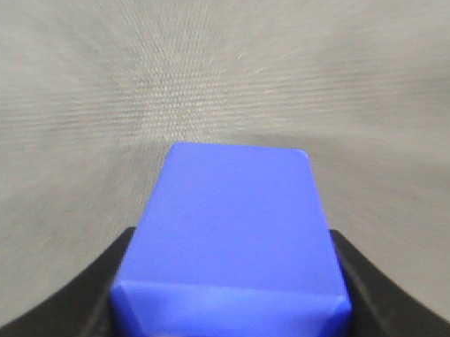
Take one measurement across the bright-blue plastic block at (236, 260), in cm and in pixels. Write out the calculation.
Physical size ≈ 4.3 cm
Opposite edges: (123, 260), (337, 260)
Size in the image = 337 − 123 = 214 px
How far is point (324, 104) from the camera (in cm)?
20.5
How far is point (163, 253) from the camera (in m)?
0.089
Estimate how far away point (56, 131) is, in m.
0.211
